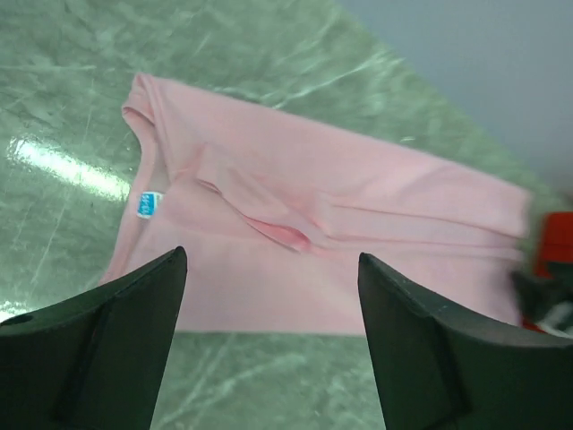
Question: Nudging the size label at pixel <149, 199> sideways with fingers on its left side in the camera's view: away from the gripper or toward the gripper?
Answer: Toward the gripper.

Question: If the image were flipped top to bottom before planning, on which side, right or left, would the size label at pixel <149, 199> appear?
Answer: Left.

